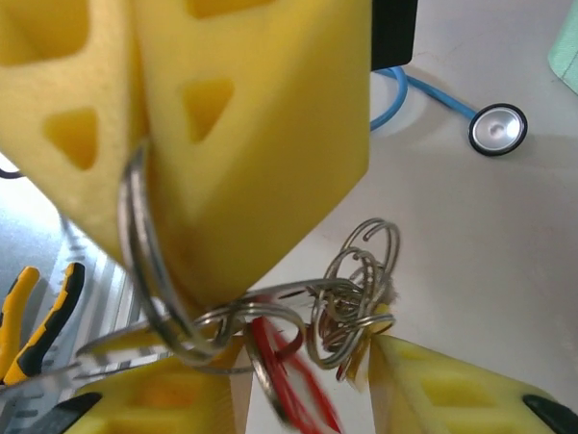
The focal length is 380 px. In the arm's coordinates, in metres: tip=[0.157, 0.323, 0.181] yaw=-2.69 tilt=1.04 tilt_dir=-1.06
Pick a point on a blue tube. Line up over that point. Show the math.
Blue tube: at (497, 130)
Going straight down, the gripper lands at: (338, 417)
Gap right in the image ≈ 0.145 m
Gap up in the image ≈ 0.215 m
Image right, in the arm's axes = (cos(yaw), sin(yaw)) = (cos(-2.69), sin(-2.69)) = (-0.900, -0.436)
Image up, in the arm's axes = (-sin(yaw), cos(yaw)) = (0.436, -0.900)
Move = gap right × image right + gap up × image up = 0.145 × (-0.900, -0.436) + 0.215 × (0.436, -0.900) = (-0.037, -0.257) m
Goal = tip + move = (0.157, 0.323) + (-0.037, -0.257) = (0.120, 0.066) m
Length of the move = √((-0.037)² + (-0.257)²) = 0.260 m
Lined up to begin with (within 0.02 m)? 0.260 ≥ 0.02, so no
